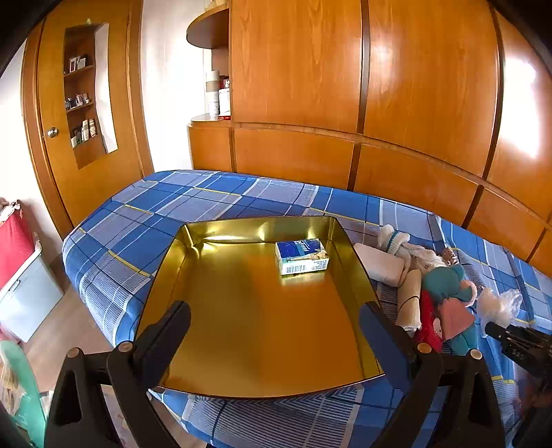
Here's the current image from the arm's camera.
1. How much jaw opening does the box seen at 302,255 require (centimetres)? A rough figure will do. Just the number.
5
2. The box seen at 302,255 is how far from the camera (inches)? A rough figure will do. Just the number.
12
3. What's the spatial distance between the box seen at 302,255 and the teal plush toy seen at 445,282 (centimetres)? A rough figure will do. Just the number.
22
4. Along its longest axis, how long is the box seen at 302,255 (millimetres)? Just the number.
75
